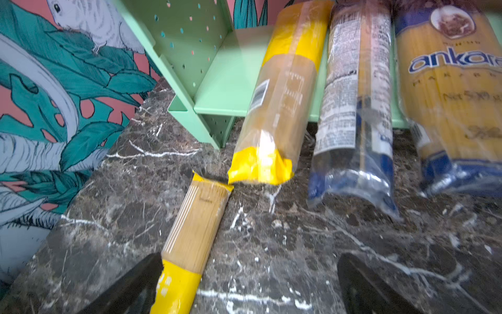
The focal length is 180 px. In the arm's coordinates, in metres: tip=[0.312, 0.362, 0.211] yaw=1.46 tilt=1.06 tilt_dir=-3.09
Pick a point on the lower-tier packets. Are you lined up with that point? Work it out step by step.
Lower-tier packets: pixel (274, 122)
Where the gripper would land, going straight down: (285, 274)
Gap right in the picture ~ 0.021 m, ignoring height (the point only appears left of the landing spot because of the viewpoint)
Gap up in the picture ~ 0.112 m
Picture right, in the arm's axes = (cos(yaw), sin(yaw)) = (cos(1.46), sin(1.46)) = (0.111, 0.994)
Picture up, in the arm's axes = (-sin(yaw), cos(yaw)) = (-0.994, 0.111)
Move = gap right * picture right + gap up * picture up = 0.021 * (0.111, 0.994) + 0.112 * (-0.994, 0.111) = (-0.109, 0.033) m
Target = tip + move = (0.312, 0.362) + (-0.109, 0.033) = (0.203, 0.395) m
Distance to move = sqrt((-0.109)**2 + 0.033**2) = 0.114 m
Lined up (within 0.02 m)? 0.114 >= 0.02, so no
